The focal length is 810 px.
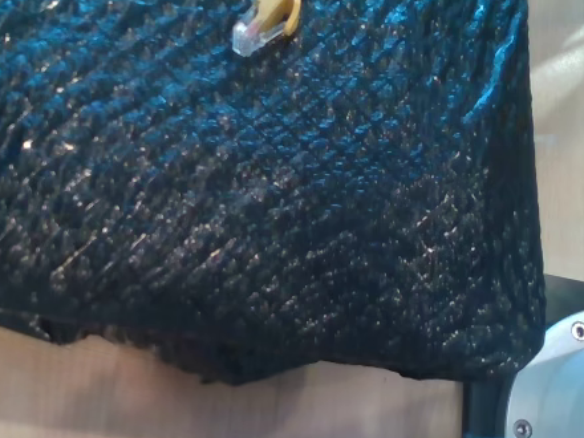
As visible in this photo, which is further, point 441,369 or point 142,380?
point 142,380

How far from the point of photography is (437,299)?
25.7 centimetres

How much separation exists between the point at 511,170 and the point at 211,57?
0.111m

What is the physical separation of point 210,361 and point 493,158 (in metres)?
0.123

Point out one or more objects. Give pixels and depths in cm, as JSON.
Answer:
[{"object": "plug", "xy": [260, 27], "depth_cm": 27.4}]

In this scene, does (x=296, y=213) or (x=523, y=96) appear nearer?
(x=296, y=213)

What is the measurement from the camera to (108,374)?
320 mm

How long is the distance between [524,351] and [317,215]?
0.266 ft

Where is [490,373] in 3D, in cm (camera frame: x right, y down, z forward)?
(6.3, 4.9, 26.1)

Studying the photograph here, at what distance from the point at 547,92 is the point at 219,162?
0.772ft

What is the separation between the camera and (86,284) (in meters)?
0.236

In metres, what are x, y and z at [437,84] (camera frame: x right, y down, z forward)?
(0.052, -0.048, 0.295)

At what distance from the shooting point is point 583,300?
14.81 inches

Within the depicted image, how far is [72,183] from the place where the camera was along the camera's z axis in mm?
240

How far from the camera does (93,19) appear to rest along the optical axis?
264mm

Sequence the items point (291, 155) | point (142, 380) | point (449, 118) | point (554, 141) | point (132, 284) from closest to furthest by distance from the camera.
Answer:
point (132, 284) → point (291, 155) → point (449, 118) → point (142, 380) → point (554, 141)

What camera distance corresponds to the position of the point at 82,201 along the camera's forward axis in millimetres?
239

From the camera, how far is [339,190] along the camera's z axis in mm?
260
